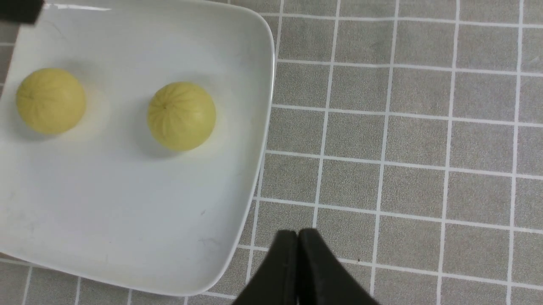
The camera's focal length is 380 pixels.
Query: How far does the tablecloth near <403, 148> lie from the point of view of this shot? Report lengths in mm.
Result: Maybe 309 millimetres.
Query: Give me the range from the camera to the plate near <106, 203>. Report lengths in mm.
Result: Looks like 331 millimetres.
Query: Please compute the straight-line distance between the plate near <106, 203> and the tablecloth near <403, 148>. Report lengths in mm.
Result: Straight line: 253 millimetres.
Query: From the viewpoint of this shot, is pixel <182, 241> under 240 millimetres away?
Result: Nope.
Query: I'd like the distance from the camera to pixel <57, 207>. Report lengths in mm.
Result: 335 millimetres, roughly.
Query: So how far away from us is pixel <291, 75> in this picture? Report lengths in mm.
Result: That's 332 millimetres.
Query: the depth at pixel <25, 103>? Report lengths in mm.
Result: Approximately 311 millimetres.
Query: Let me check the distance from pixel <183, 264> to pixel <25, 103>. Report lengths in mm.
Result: It's about 181 millimetres.
